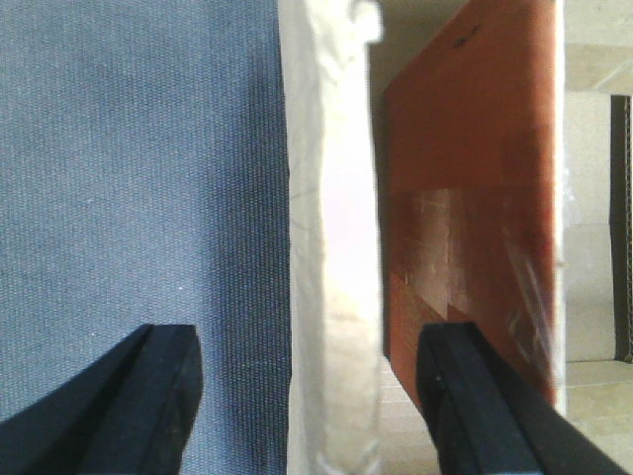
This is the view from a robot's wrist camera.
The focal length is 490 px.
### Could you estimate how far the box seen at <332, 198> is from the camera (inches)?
3.1 in

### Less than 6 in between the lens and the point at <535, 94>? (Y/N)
Y

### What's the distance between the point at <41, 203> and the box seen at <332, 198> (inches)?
8.4 in

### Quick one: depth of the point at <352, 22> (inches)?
2.9 in

